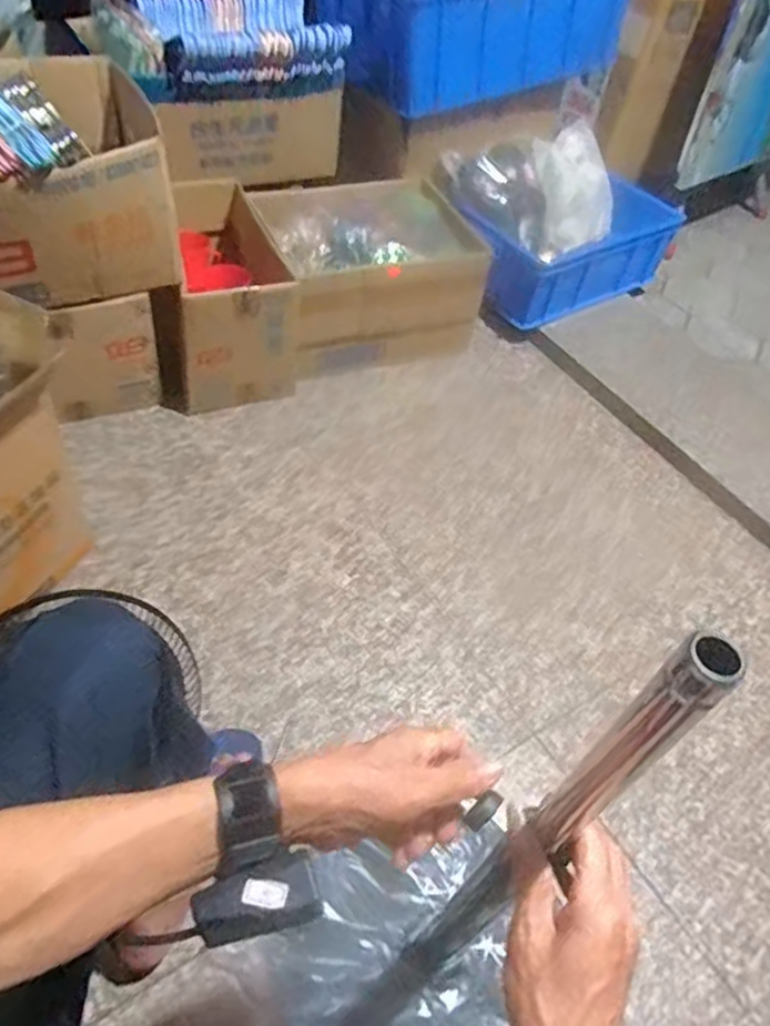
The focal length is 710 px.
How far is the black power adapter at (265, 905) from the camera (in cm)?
40.1
